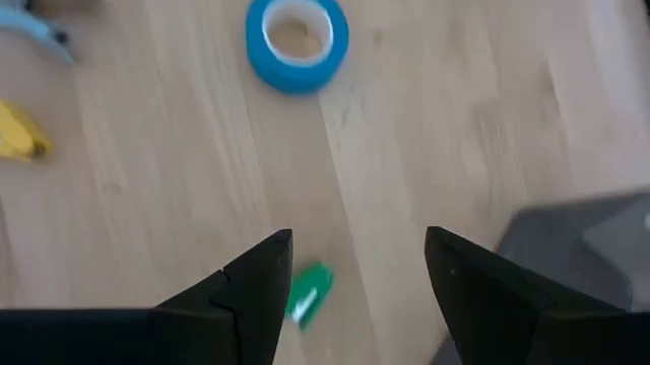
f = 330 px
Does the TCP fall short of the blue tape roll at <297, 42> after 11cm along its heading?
yes
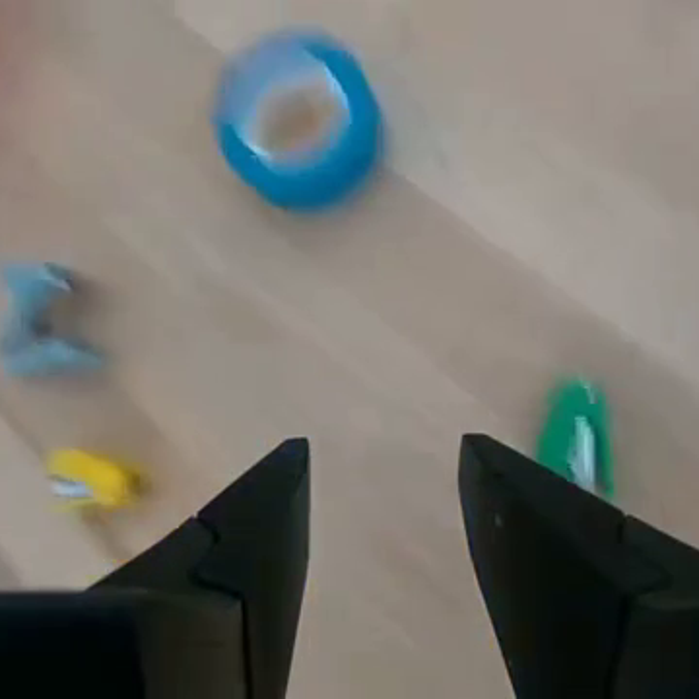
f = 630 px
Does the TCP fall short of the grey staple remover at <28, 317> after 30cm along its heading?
no
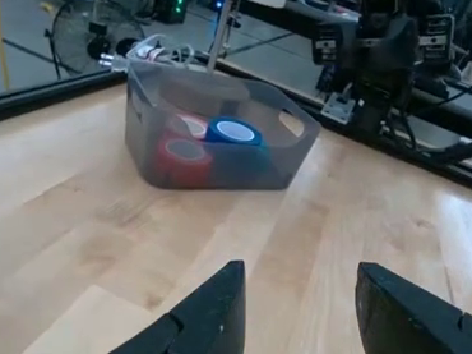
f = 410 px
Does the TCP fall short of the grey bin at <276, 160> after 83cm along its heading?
no
